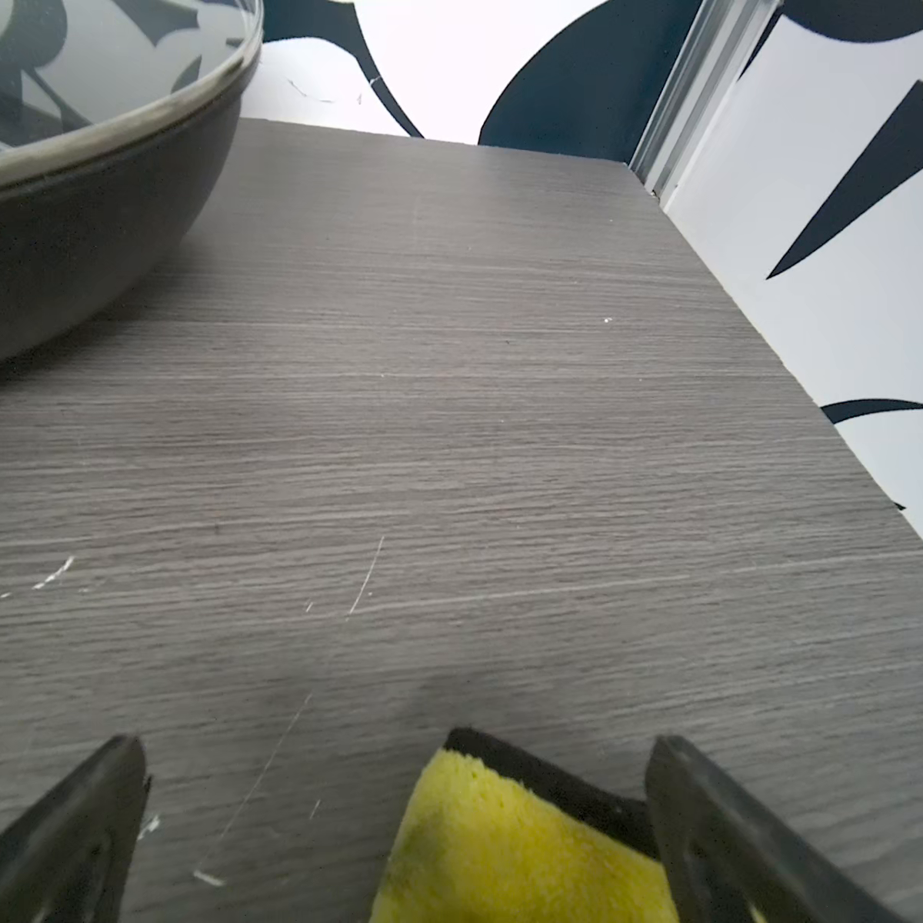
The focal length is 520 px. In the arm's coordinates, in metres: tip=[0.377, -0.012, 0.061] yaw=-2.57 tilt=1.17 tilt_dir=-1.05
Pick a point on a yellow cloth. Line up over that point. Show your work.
Yellow cloth: at (494, 857)
Where the gripper would land: (417, 795)
Gap right in the image ≈ 0.016 m
Gap up in the image ≈ -0.010 m
Image right, in the arm's axes = (cos(yaw), sin(yaw)) = (cos(-2.57), sin(-2.57)) = (-0.841, -0.541)
Image up, in the arm's axes = (-sin(yaw), cos(yaw)) = (0.541, -0.841)
Move = gap right × image right + gap up × image up = 0.016 × (-0.841, -0.541) + (-0.010) × (0.541, -0.841) = (-0.019, 0.000) m
Goal = tip + move = (0.377, -0.012) + (-0.019, 0.000) = (0.358, -0.012) m
Length of the move = √((-0.019)² + 0.000²) = 0.019 m
Lined up already (within 0.02 m)? 0.019 < 0.02, so yes
